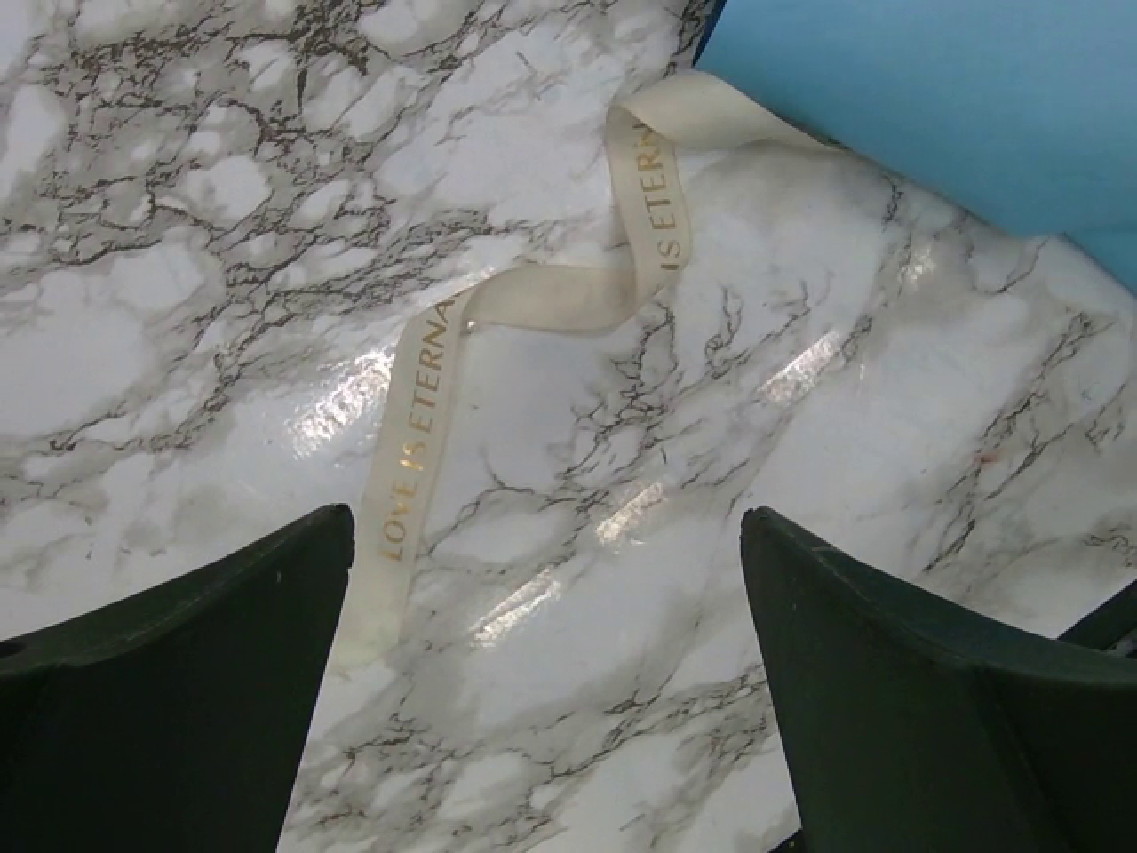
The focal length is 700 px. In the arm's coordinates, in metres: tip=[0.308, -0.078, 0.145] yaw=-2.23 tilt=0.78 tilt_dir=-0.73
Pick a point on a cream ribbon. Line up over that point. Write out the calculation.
Cream ribbon: at (693, 111)
Spot straight below the gripper: (533, 450)
Offset right in the image ≈ 0.059 m
Offset up in the image ≈ 0.125 m
Image right, in the arm's axes = (cos(yaw), sin(yaw)) = (cos(-2.23), sin(-2.23)) = (-0.612, -0.790)
Image up, in the arm's axes = (-sin(yaw), cos(yaw)) = (0.790, -0.612)
Move = offset right × image right + offset up × image up = 0.059 × (-0.612, -0.790) + 0.125 × (0.790, -0.612) = (0.063, -0.123) m
Target = tip + move = (0.308, -0.078) + (0.063, -0.123) = (0.371, -0.201) m
Distance to move = √(0.063² + (-0.123)²) = 0.138 m
Lined up to begin with (within 0.02 m)? 0.138 ≥ 0.02, so no
